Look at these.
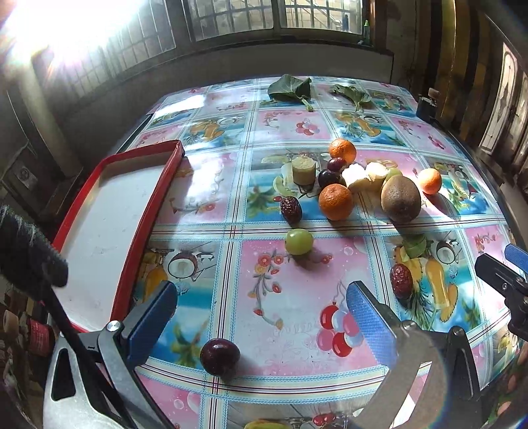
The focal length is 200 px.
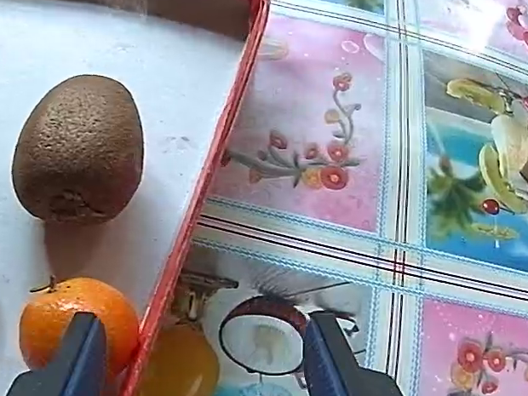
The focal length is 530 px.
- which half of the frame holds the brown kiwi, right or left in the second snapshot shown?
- Left.
